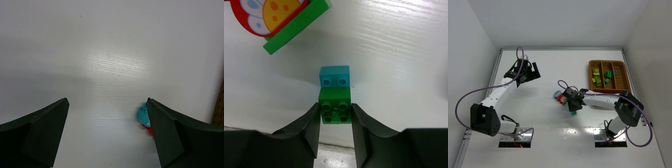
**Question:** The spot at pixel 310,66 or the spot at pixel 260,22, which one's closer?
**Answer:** The spot at pixel 260,22

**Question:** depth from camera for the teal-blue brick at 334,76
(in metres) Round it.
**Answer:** 0.14 metres

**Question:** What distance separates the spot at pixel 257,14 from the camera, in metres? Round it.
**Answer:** 0.10 metres

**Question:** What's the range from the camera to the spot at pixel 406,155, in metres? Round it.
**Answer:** 0.04 metres

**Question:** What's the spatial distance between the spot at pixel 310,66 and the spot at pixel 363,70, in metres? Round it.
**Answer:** 0.06 metres

